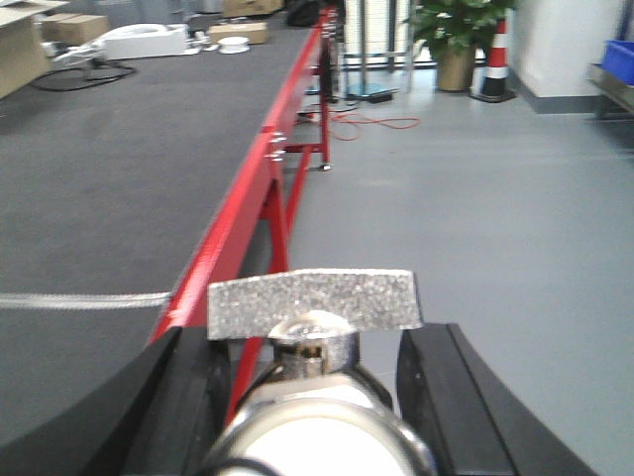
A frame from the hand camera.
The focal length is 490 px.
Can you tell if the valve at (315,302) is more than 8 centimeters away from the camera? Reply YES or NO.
YES
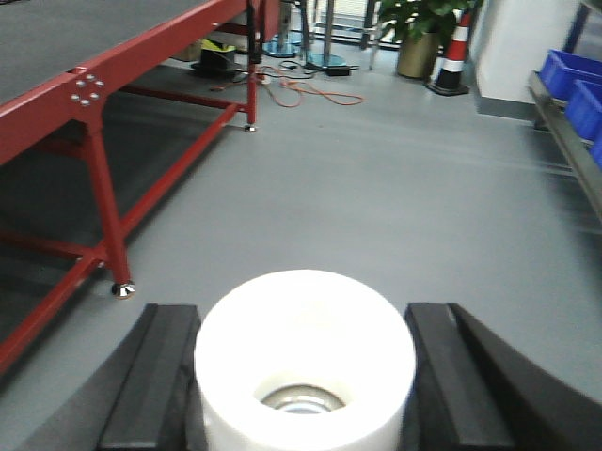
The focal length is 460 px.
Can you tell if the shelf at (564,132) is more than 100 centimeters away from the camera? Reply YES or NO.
YES
